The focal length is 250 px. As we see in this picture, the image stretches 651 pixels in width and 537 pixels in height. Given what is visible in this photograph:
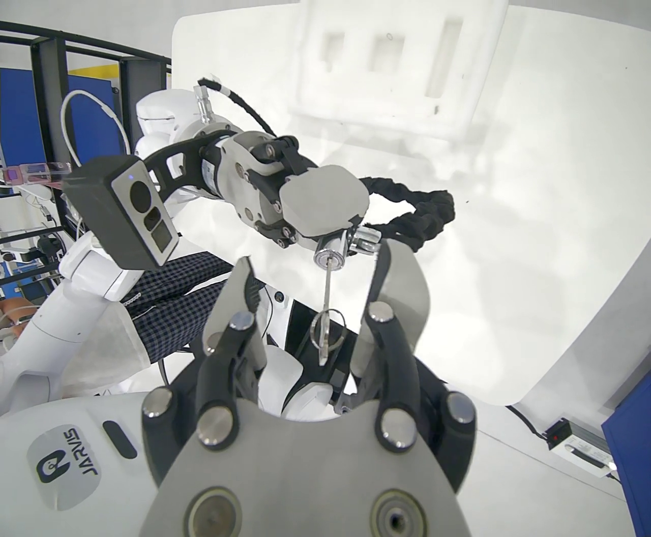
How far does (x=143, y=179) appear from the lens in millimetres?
142

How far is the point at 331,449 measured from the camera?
54mm

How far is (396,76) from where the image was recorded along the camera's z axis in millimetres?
349

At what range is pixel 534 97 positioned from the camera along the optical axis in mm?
299

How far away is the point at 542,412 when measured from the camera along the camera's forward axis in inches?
39.00

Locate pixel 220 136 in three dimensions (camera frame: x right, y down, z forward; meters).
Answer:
(-0.086, -0.107, 0.212)

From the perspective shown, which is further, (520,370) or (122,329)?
(122,329)

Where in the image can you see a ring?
[328, 328]

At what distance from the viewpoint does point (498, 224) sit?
1.206 feet

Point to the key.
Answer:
(328, 292)

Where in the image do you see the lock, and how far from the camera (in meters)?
[332, 251], 0.138 meters

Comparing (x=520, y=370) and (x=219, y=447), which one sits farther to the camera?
(x=520, y=370)

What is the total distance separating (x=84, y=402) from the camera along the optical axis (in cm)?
31.3

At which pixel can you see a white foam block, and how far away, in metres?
[397, 55], 0.339 metres

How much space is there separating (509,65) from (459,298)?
1.183 ft

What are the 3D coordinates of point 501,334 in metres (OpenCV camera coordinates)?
(0.323, 0.136, 0.410)

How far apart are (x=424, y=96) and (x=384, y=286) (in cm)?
36.9

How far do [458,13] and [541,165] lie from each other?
231mm

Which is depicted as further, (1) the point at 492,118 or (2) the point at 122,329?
(2) the point at 122,329

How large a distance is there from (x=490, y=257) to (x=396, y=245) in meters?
0.371

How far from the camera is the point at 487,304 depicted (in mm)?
408
